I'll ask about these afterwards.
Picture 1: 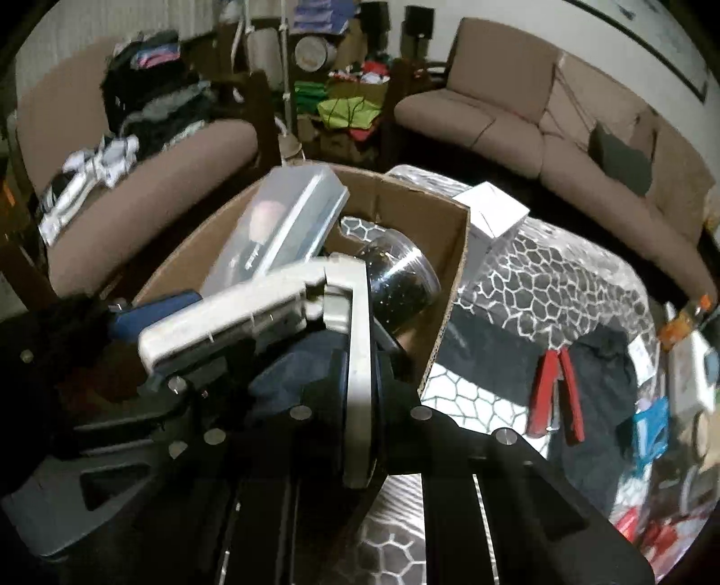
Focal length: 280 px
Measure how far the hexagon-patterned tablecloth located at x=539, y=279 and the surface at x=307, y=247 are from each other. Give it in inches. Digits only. 14.5
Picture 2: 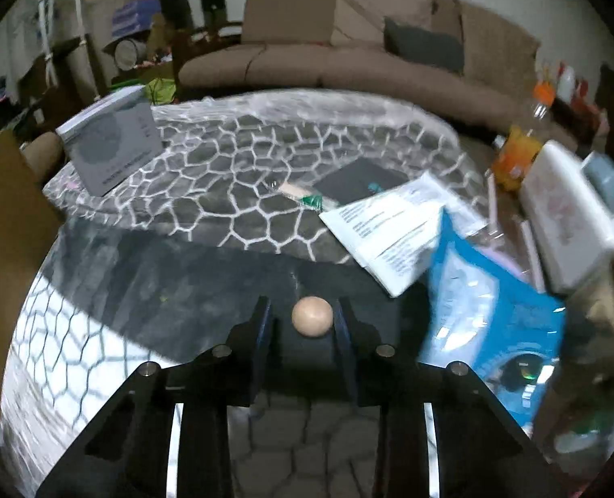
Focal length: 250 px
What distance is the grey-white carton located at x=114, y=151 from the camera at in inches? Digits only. 8.3
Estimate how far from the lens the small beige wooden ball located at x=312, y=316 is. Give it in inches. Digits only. 5.3
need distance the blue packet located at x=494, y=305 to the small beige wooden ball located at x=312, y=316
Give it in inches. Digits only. 4.4
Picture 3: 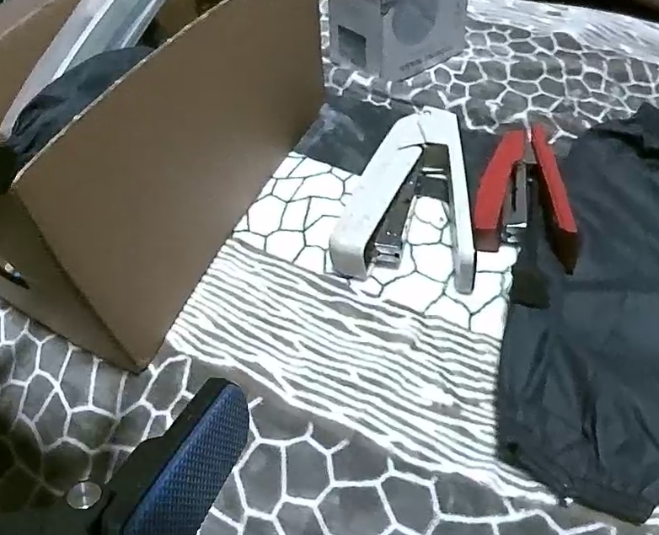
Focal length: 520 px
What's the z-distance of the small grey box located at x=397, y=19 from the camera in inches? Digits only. 16.4
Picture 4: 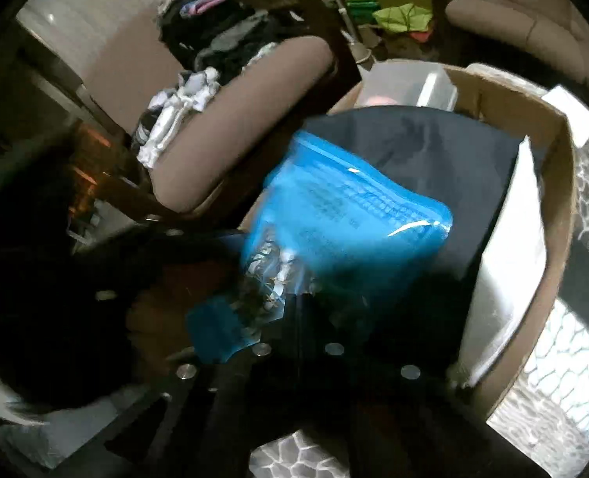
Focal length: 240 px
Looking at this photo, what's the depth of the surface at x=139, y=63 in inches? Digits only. 25.1
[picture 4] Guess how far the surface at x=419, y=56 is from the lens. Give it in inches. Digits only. 33.7
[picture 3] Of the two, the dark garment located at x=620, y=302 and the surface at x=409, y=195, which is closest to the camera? dark garment located at x=620, y=302
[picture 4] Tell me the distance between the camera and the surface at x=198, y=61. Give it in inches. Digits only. 23.6
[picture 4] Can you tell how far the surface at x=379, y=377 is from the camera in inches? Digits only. 2.6
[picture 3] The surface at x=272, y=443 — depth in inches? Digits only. 10.6
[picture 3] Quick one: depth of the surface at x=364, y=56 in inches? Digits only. 17.8
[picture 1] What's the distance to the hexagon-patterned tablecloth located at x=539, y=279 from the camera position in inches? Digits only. 14.8
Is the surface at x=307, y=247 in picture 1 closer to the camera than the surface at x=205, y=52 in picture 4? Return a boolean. True
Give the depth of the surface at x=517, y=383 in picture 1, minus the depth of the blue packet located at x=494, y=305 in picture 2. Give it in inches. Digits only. 6.4
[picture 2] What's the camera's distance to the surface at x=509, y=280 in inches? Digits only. 4.9
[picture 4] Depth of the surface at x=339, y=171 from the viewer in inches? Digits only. 4.3
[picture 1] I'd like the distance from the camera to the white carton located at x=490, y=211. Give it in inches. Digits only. 12.2
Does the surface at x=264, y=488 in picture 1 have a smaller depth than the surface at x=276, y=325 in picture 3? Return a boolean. True
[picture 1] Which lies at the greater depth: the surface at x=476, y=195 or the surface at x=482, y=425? surface at x=476, y=195
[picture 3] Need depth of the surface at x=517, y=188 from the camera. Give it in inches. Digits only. 13.3
